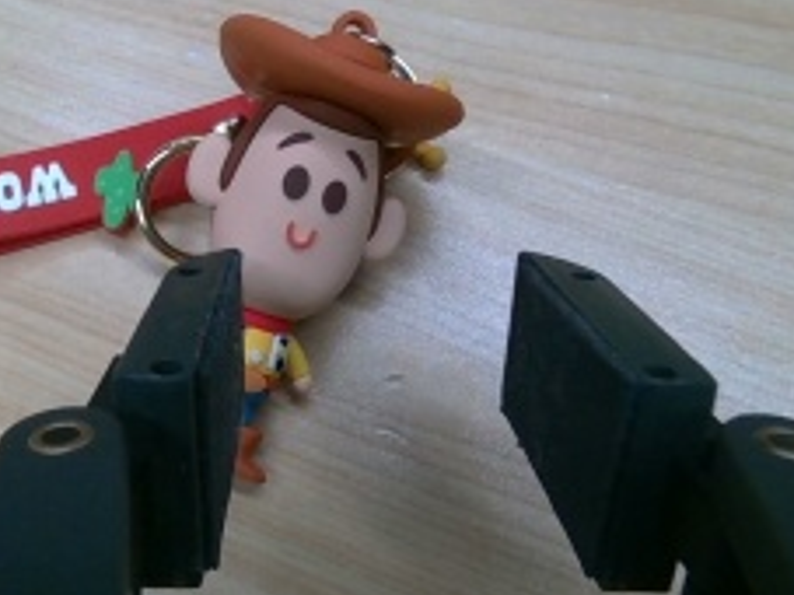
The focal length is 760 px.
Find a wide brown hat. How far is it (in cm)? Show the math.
Location: (344, 68)
Edge pixels: (224, 23), (463, 113)
Span in pixels = √((463 − 224)² + (113 − 23)²) = 255 px
Real span ≈ 3.4 cm
Depth = focal length × real span / span in pixels = 760 × 3.4 / 255 = 10.1 cm
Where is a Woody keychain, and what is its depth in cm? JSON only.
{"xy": [334, 120], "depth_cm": 10.1}
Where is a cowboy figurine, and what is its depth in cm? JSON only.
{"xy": [285, 176], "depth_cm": 9.9}
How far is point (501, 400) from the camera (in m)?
0.118
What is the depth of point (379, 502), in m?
0.121
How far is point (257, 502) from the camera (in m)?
0.122
